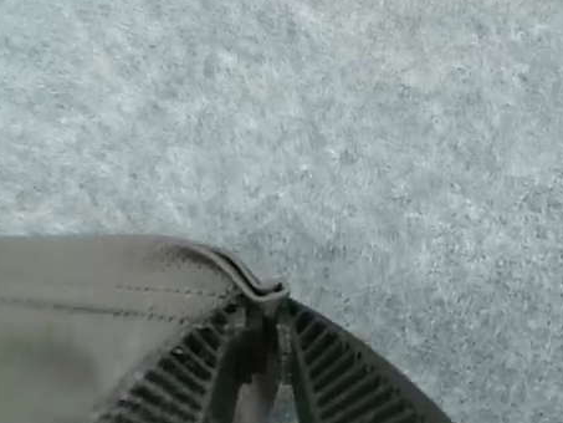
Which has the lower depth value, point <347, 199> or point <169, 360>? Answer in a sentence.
Point <169, 360> is closest.
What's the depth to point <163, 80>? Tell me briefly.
Looks like 20.6 cm.
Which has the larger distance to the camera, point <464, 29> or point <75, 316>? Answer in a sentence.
I think point <464, 29>.
